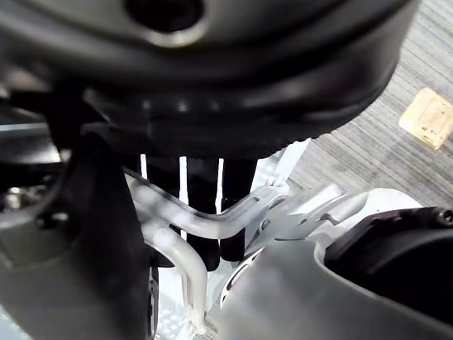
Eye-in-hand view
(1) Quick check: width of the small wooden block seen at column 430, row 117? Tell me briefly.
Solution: Maybe 11.4 cm.
